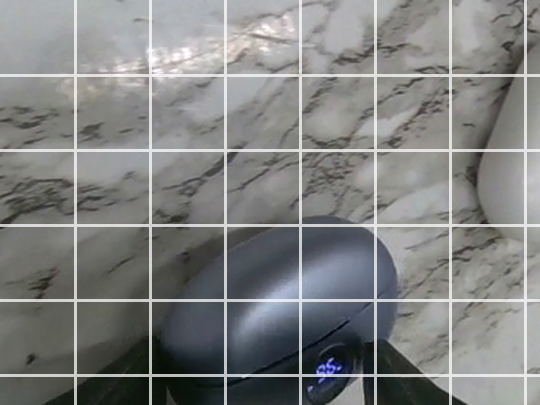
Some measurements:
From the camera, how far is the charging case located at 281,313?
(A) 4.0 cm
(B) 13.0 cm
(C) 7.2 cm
B

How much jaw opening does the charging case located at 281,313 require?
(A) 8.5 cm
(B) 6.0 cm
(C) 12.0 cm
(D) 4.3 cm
D

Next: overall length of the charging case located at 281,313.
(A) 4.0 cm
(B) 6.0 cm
B

